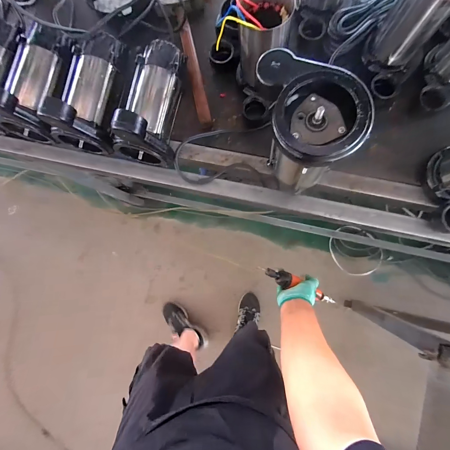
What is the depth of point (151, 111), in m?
0.44
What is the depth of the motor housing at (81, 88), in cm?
50.1
